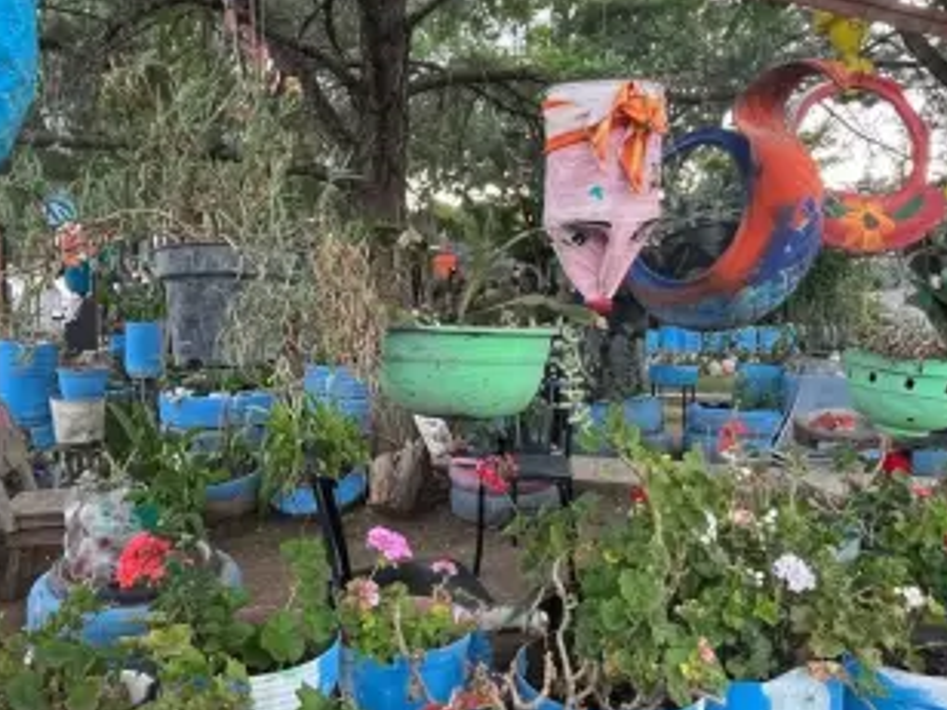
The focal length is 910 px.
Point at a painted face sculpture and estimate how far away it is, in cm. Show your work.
Position in the image: (604, 179)
Edge pixels: (594, 308), (610, 81)
Span in the image = sqrt((610 - 594)**2 + (308 - 81)**2) = 228 px
Actual span ~ 29.5 cm
Distance = focal length * actual span / span in the image = 910 * 29.5 / 228 = 117.7 cm
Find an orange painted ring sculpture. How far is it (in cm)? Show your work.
Position in the image: (850, 207)
Edge pixels: (776, 69), (923, 238)
Span in the image = sqrt((923 - 776)**2 + (238 - 69)**2) = 224 px
Actual span ~ 38.2 cm
Distance = focal length * actual span / span in the image = 910 * 38.2 / 224 = 155.2 cm
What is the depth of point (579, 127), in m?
1.178
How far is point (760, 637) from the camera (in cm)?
124.4
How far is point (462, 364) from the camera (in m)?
1.181
